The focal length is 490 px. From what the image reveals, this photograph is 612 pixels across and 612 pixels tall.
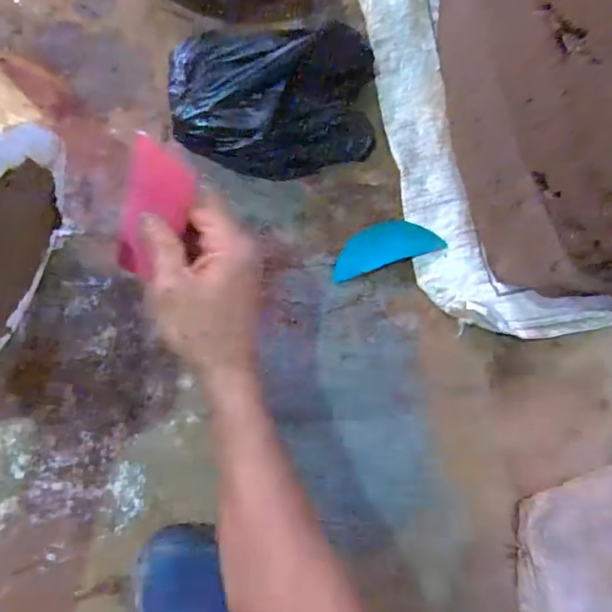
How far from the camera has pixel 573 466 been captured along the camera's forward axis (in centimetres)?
50.7

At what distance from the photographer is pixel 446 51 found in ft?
1.719

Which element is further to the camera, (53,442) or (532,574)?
(532,574)

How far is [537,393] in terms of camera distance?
513 millimetres

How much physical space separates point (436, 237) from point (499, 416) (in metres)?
0.198

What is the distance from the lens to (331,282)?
1.613ft

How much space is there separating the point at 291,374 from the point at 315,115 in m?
0.257

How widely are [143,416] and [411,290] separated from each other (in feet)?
0.950

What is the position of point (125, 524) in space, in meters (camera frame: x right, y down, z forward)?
(-0.166, 0.201, 0.453)

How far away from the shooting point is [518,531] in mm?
507

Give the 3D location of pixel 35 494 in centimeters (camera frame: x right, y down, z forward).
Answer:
(-24.4, 17.0, 44.4)

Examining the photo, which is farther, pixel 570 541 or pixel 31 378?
pixel 570 541

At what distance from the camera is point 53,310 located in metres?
0.457

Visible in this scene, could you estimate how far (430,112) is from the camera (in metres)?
0.516

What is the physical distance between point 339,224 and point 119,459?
12.15 inches

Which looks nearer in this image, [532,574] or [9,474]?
[9,474]

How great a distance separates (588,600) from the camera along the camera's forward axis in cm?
49.4

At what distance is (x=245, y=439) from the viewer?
0.326 meters

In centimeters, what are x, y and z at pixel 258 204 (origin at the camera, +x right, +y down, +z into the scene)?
(-4.7, -10.1, 49.0)

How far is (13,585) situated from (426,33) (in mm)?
663

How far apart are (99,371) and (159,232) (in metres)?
0.189
